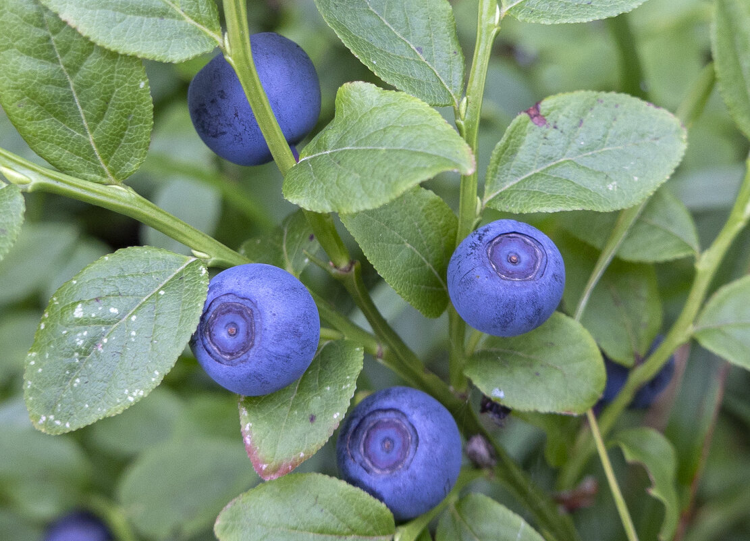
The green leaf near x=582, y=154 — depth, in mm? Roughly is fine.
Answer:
72 mm
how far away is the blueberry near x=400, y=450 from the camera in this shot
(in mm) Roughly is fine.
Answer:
71 mm
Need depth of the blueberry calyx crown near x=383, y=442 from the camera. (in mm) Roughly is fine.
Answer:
71 mm
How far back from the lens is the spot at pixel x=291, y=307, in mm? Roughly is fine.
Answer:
64 mm
